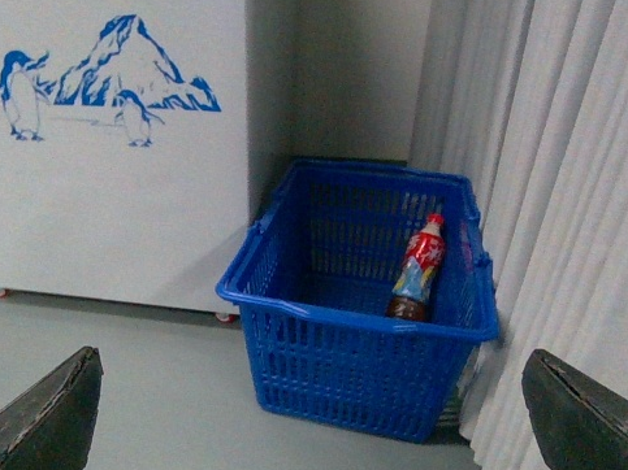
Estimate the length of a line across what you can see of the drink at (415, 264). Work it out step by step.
Real size ≈ 5.4 cm
Edge pixels: (403, 261), (437, 271)
Size in pixels = √((437 - 403)² + (271 - 261)²) = 35 px
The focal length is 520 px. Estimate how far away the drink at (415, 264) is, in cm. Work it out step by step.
Distance from the camera = focal length · real size / size in pixels = 520 · 5.4 / 35 = 80.2 cm
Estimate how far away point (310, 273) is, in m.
0.997
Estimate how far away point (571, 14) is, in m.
0.442
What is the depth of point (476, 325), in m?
0.589
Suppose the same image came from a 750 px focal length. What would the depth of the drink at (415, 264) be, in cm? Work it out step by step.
Distance from the camera = focal length · real size / size in pixels = 750 · 5.4 / 35 = 115.7 cm
